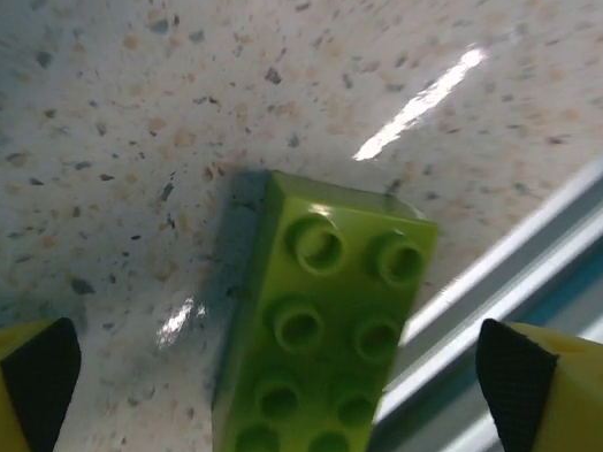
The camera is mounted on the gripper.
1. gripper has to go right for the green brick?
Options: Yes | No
Yes
